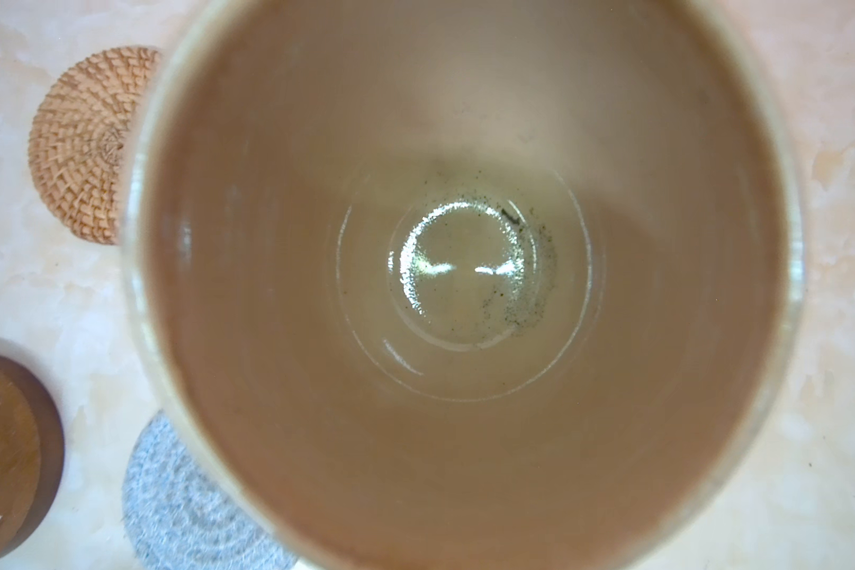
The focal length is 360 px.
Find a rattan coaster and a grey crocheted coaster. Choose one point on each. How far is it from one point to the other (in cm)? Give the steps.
Rattan coaster: at (86, 111), depth ≈ 20.4 cm
Grey crocheted coaster: at (203, 548), depth ≈ 18.6 cm
Offset across the image ≈ 23.7 cm
Depth offset = 20.4 − 18.6 = 1.8 cm
Total distance = √(offset across the image² + depth offset²) = √(23.7² + 1.8²) = 23.8 cm
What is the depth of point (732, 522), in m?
0.187
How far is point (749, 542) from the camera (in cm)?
18.6
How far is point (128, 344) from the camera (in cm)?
20.1
